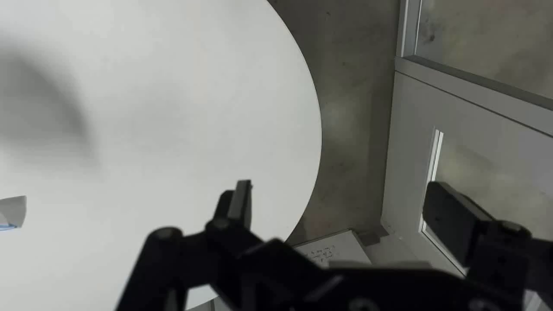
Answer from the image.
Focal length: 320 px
If I'm looking through this camera, how far away is point 394,200 (feet)? Round it. Answer in JSON. -> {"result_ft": 5}
At what distance from the camera does point 372,181 appear (feet)? Round it. Answer in JSON. -> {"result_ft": 6}
Could you estimate how far point 334,177 is from the camera (feet)? Round it. Answer in JSON. -> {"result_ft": 5}
Distance of point 415,112 from the lens (feet)? Round it. Answer in JSON. -> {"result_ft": 4}
What's the camera depth reading for point 294,20 (feet)? Round it. Answer in JSON. -> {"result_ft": 4}
